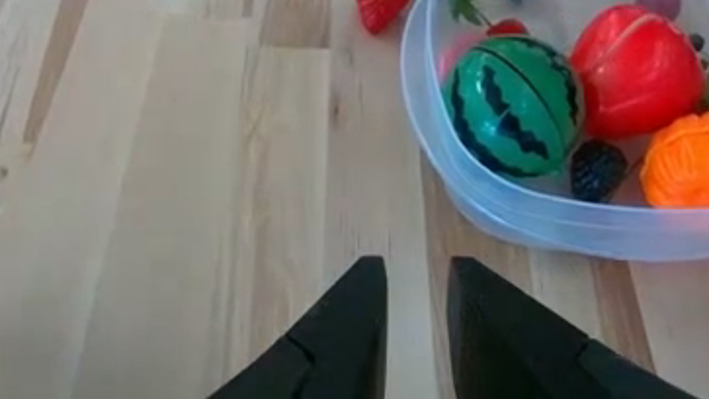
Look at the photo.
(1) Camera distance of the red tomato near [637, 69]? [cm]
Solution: 25.0
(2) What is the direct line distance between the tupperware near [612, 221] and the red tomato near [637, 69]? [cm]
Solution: 6.3
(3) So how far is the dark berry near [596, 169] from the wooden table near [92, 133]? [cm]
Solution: 22.7
